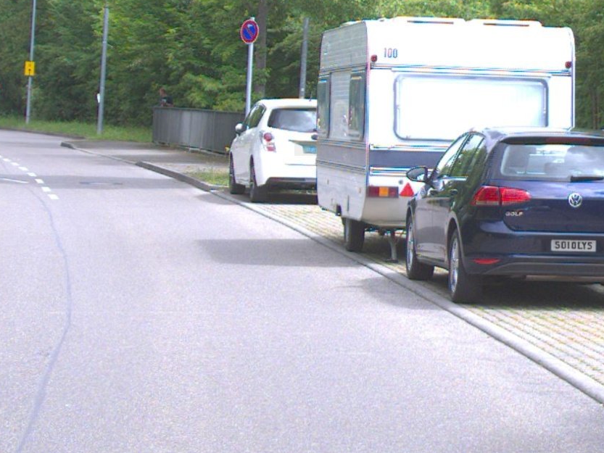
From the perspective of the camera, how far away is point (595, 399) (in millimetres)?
14077

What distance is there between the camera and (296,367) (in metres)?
15.6

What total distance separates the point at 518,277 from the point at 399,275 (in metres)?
4.37

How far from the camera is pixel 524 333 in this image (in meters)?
17.7

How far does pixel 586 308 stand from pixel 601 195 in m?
1.14

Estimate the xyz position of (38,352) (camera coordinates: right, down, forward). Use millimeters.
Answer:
(-1729, 820, 16384)

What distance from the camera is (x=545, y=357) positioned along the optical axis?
53.1 ft

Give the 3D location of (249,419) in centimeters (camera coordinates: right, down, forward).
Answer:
(-28, 100, 1308)

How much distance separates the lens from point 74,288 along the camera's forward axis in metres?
21.9

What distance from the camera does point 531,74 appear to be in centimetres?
2504

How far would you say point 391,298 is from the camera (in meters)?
21.4

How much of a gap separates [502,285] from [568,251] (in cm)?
66

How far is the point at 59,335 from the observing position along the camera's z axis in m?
17.5

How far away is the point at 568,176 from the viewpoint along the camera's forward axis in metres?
19.7

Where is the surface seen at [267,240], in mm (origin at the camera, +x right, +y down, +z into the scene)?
(-405, 166, 29384)
